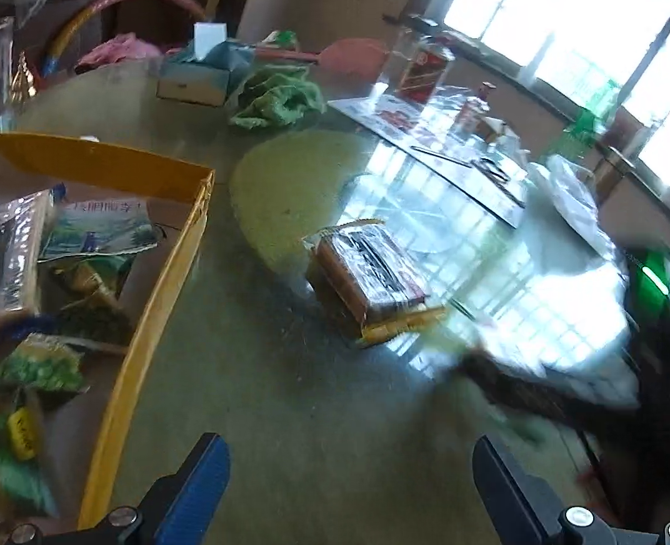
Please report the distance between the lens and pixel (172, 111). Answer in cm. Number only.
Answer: 37
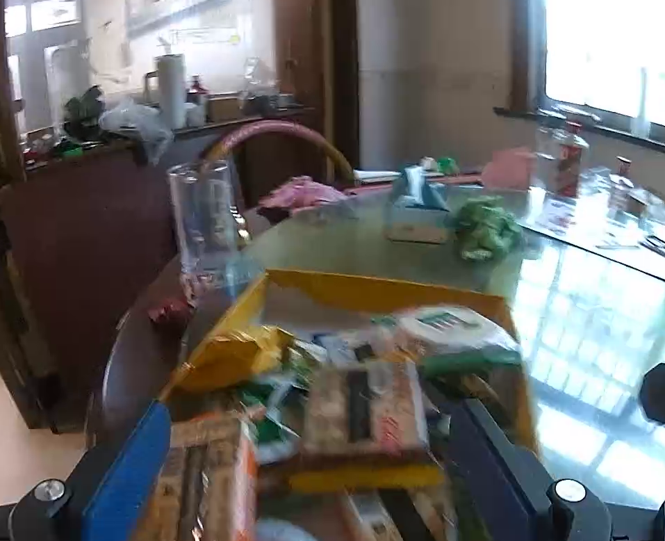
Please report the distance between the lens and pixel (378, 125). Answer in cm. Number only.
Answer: 200
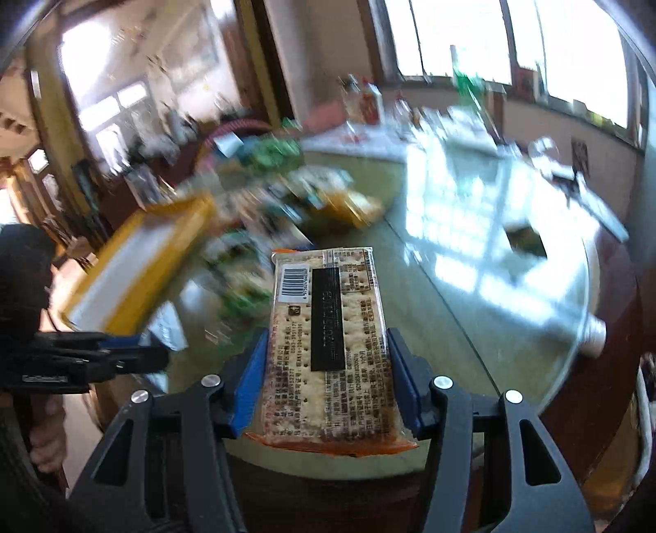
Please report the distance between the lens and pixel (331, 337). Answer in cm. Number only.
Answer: 11
